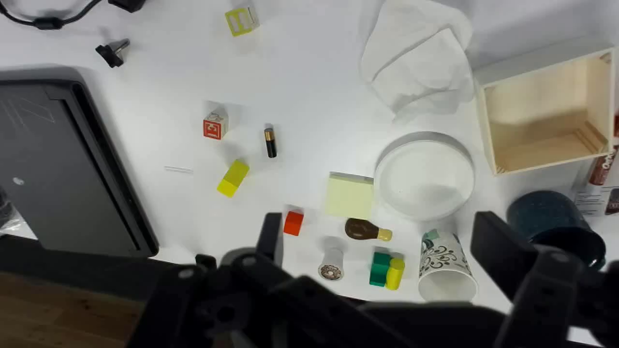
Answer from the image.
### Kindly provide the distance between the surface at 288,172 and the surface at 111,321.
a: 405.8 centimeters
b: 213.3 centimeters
b

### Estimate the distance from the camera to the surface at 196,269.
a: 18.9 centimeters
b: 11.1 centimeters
b

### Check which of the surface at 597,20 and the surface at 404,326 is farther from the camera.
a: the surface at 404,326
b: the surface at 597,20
b

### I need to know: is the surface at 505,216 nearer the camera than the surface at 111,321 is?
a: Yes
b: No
a

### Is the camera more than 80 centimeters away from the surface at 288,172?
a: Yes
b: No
b

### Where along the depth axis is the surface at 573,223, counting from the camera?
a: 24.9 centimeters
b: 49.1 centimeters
b

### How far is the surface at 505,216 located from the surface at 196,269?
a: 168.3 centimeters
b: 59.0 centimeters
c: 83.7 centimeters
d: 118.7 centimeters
b

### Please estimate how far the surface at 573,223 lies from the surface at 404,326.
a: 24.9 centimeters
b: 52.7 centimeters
b

